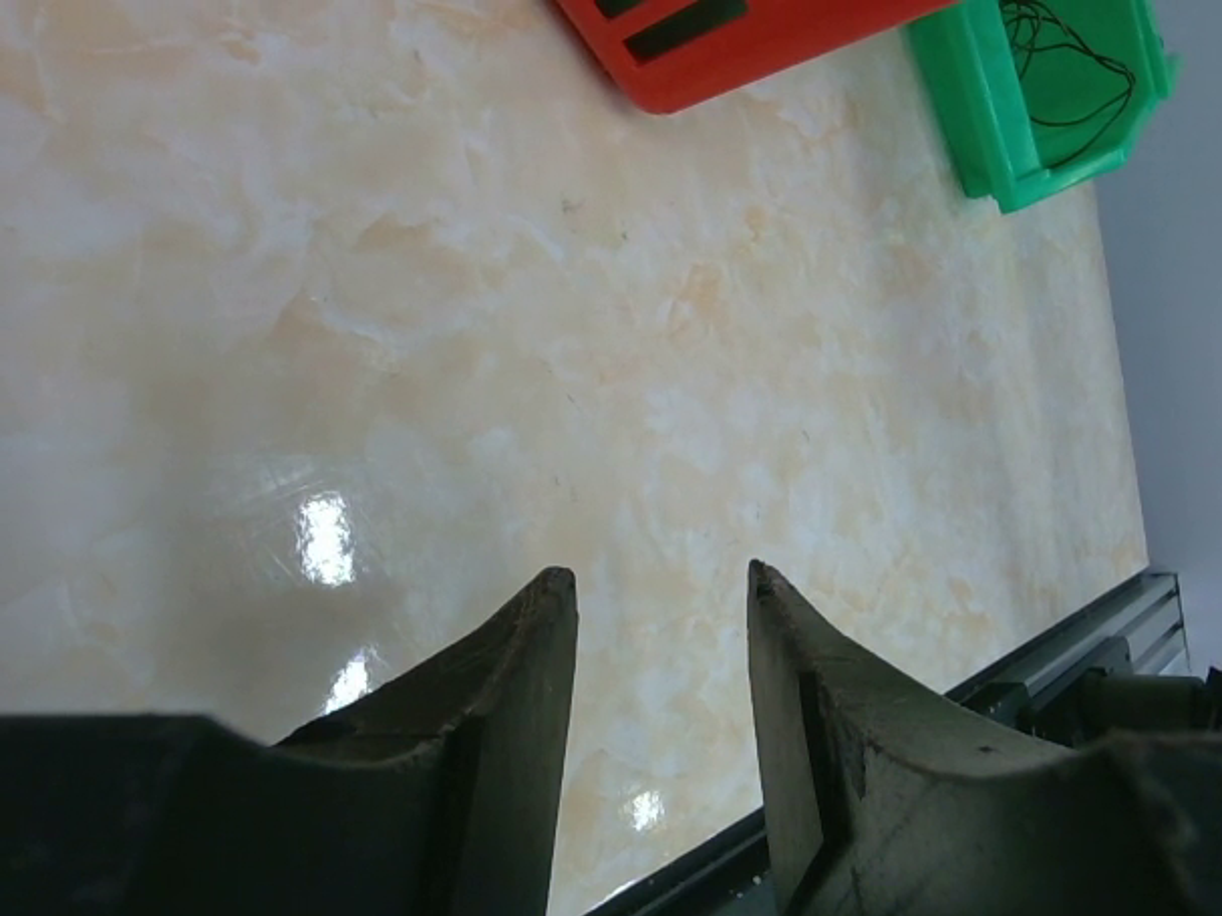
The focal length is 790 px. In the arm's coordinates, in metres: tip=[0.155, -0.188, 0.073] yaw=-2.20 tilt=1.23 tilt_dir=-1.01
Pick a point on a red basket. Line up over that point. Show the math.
Red basket: pixel (673, 51)
Where the gripper would land: (471, 598)
Gap right in the image: about 0.033 m
Gap up in the image: about 0.152 m
Image right, in the arm's axes = (cos(yaw), sin(yaw)) = (cos(-2.20), sin(-2.20)) = (-0.589, -0.808)
Image up, in the arm's axes = (-sin(yaw), cos(yaw)) = (0.808, -0.589)
Move = gap right * image right + gap up * image up = 0.033 * (-0.589, -0.808) + 0.152 * (0.808, -0.589) = (0.103, -0.116) m
Target = tip + move = (0.155, -0.188) + (0.103, -0.116) = (0.258, -0.304) m
Length of the move = sqrt(0.103^2 + (-0.116)^2) = 0.155 m
Lined up already (within 0.02 m)? 0.155 >= 0.02, so no
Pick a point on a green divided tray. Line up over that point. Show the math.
Green divided tray: pixel (1013, 160)
Where the gripper would land: (471, 598)
Gap right in the image: about 0.293 m
Gap up in the image: about 0.242 m
Image right, in the arm's axes = (cos(yaw), sin(yaw)) = (cos(-2.20), sin(-2.20)) = (-0.589, -0.808)
Image up, in the arm's axes = (-sin(yaw), cos(yaw)) = (0.808, -0.589)
Move = gap right * image right + gap up * image up = 0.293 * (-0.589, -0.808) + 0.242 * (0.808, -0.589) = (0.023, -0.379) m
Target = tip + move = (0.155, -0.188) + (0.023, -0.379) = (0.178, -0.567) m
Length of the move = sqrt(0.023^2 + (-0.379)^2) = 0.380 m
Lined up already (within 0.02 m)? 0.380 >= 0.02, so no
